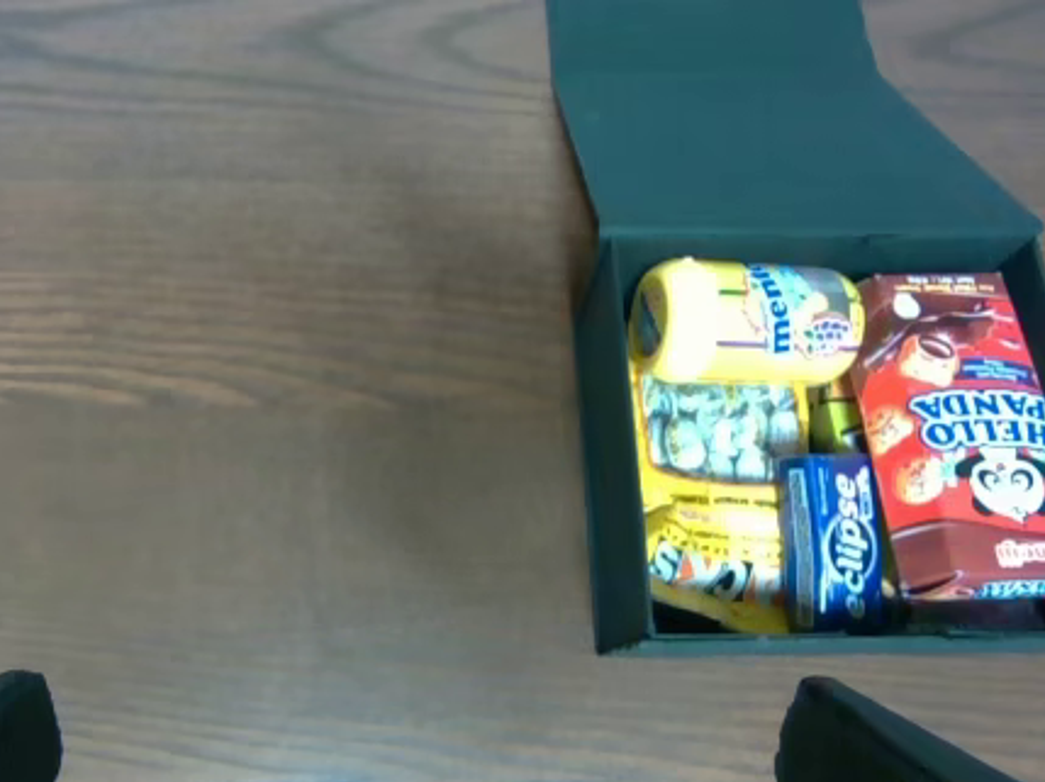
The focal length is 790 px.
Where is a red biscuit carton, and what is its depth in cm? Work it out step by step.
Position in the image: (980, 500)
Edges: (927, 276), (1007, 598)
Span in the image = sqrt((1007 - 927)**2 + (598 - 276)**2) = 332 px
Physical span ~ 14.4 cm
Depth = focal length * physical span / span in the image = 790 * 14.4 / 332 = 34.3 cm
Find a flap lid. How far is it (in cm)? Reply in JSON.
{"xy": [749, 132], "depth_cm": 42.5}
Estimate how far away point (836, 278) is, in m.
0.357
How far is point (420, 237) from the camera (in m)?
0.450
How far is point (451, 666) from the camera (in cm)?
37.5
